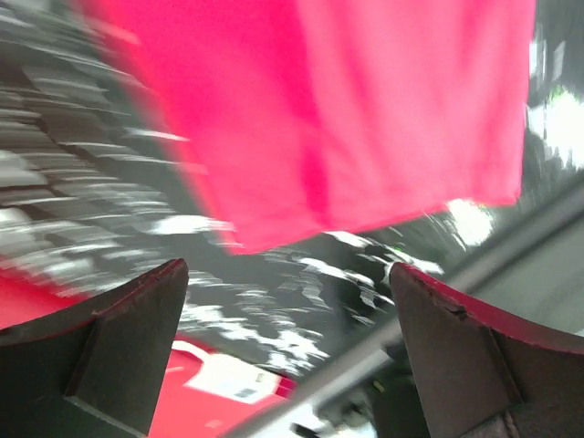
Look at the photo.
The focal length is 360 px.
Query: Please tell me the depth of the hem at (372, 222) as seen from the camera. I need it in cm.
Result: roughly 24.7 cm
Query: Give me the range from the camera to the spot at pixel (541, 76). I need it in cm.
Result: roughly 18.9 cm
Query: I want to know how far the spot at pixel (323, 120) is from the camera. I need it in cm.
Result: roughly 20.4 cm
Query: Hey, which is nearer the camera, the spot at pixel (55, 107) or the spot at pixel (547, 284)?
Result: the spot at pixel (55, 107)
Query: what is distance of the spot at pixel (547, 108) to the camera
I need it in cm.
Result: roughly 19.9 cm
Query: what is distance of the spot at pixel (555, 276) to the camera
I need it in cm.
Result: roughly 27.1 cm
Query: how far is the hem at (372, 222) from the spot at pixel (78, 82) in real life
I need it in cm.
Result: roughly 19.9 cm
